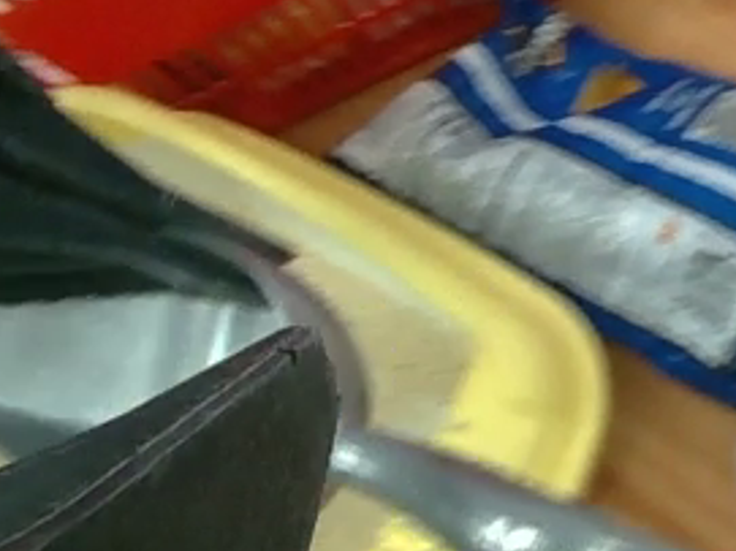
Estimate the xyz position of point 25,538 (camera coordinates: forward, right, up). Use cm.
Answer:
(9.1, -2.3, -1.8)

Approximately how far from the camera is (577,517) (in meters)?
0.23

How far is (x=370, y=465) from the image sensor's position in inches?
10.28

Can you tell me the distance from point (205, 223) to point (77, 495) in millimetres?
218

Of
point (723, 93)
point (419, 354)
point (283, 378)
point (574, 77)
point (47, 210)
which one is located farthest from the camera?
point (574, 77)

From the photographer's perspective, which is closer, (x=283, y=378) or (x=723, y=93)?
(x=283, y=378)

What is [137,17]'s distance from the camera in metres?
0.63

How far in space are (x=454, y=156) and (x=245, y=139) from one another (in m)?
0.11

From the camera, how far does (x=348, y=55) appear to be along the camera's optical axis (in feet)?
2.32

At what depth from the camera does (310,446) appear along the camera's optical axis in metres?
0.15

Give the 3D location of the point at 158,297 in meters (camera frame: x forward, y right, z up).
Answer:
(0.330, -0.052, -0.005)

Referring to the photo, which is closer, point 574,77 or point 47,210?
point 47,210

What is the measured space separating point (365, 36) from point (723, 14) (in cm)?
21.1

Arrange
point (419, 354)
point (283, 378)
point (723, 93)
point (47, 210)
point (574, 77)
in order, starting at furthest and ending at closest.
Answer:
1. point (574, 77)
2. point (723, 93)
3. point (419, 354)
4. point (47, 210)
5. point (283, 378)

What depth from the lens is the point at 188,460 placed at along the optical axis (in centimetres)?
11.1

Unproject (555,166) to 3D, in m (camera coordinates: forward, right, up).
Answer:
(0.584, 0.094, 0.055)

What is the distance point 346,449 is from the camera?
26.6cm

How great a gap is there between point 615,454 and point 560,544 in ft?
1.19

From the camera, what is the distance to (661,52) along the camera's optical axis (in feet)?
2.18

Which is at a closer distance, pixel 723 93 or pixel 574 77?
pixel 723 93

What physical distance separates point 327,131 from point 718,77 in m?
0.24

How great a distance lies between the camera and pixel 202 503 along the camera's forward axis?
0.11 meters

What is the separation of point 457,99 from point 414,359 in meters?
0.15
